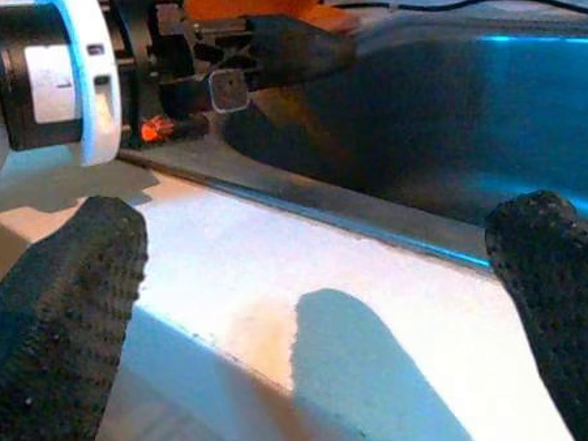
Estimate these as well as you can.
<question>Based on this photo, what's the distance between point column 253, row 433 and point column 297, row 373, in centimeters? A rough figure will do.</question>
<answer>~3 centimeters</answer>
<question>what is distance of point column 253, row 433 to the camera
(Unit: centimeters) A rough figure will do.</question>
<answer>15 centimeters, roughly.</answer>
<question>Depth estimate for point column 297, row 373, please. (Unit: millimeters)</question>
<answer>It's roughly 133 millimeters from the lens.</answer>
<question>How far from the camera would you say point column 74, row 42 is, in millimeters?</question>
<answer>Close to 156 millimeters.</answer>
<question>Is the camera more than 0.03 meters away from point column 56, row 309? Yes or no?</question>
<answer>Yes.</answer>
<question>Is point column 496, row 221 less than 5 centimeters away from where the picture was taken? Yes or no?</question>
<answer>No.</answer>
